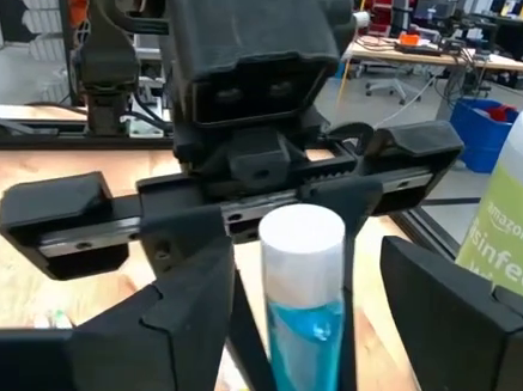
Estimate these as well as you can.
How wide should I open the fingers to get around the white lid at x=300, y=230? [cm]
2.1 centimetres
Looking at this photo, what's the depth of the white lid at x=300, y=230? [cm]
10.2 centimetres
